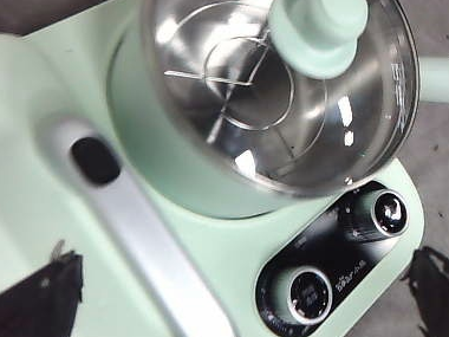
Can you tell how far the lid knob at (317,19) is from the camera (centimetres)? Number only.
24.1
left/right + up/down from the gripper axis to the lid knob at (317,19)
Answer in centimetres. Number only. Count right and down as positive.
(3.0, -3.6)
